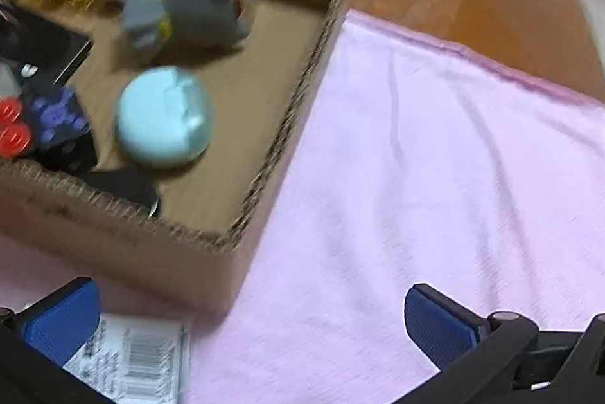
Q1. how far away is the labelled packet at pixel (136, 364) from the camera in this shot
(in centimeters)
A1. 19.6 cm.

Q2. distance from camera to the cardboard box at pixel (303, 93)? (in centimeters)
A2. 20.2 cm.

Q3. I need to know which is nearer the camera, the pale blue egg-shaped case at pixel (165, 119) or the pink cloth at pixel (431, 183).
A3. The pale blue egg-shaped case.

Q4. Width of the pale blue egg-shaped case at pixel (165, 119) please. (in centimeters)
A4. 5.2 cm.

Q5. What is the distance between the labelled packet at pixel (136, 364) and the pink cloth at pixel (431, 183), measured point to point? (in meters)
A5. 0.194 m.

